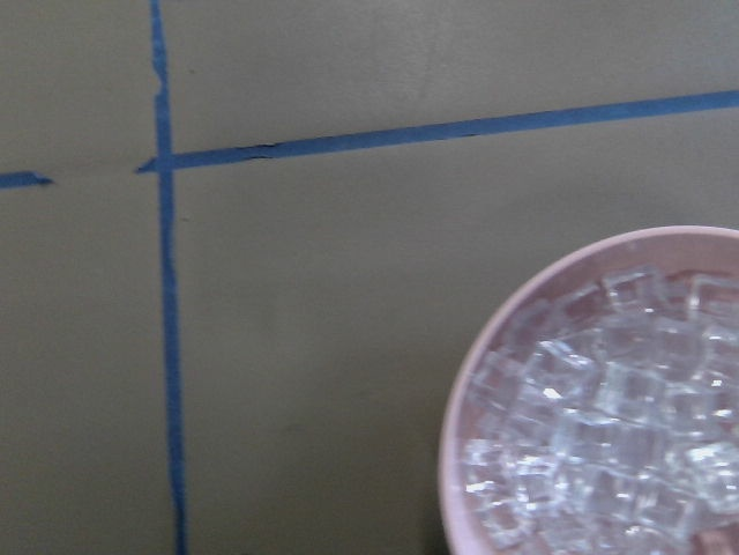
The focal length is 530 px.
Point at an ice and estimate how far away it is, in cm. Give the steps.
Position in the image: (629, 393)
Opposite edges: (601, 384), (659, 402)
Size in the image = sqrt((659 - 601)^2 + (402 - 384)^2) = 61 px
True size: about 2.8 cm
Depth = focal length * true size / size in the image = 530 * 2.8 / 61 = 24.3 cm
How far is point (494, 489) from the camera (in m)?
0.26
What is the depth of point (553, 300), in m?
0.28
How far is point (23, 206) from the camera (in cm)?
34.0
